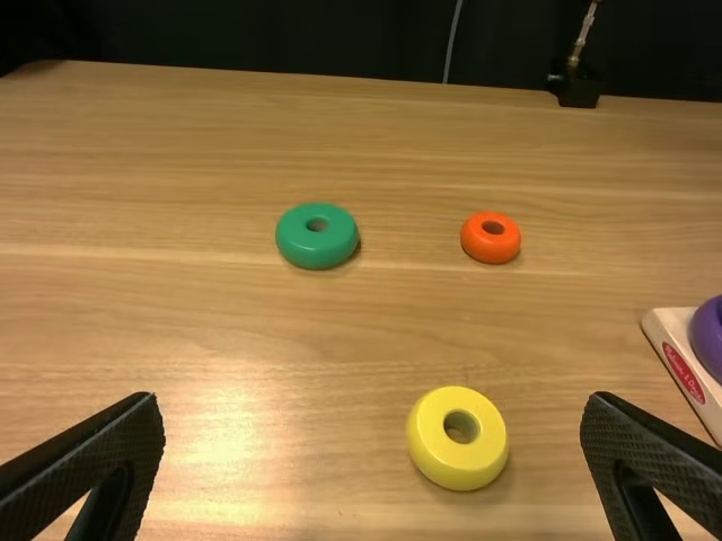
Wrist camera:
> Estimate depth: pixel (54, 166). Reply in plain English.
Roughly 37.9 cm.
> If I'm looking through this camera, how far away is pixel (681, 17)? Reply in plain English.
55.0 cm, roughly.
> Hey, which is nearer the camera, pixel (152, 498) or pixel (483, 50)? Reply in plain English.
Pixel (152, 498) is in front.
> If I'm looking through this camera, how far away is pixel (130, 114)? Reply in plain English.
Pixel (130, 114) sits about 45.8 cm away.
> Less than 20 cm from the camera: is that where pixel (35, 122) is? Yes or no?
No.
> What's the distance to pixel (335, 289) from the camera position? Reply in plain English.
Maybe 29.3 cm.
